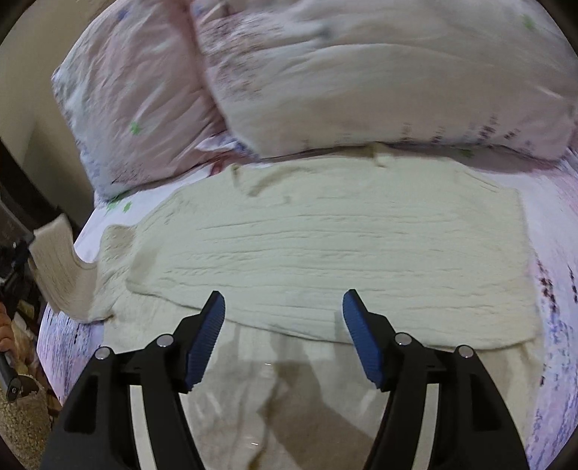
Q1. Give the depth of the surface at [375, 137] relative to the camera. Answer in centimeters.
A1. Around 22.4 centimeters.

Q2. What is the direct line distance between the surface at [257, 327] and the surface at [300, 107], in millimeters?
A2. Around 211 millimeters.

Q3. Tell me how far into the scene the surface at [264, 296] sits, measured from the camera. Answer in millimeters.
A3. Around 178 millimeters.

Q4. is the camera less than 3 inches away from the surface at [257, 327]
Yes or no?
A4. No.

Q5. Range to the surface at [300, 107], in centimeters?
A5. Around 21.3 centimeters.

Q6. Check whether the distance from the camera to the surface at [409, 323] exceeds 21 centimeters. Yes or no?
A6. No.

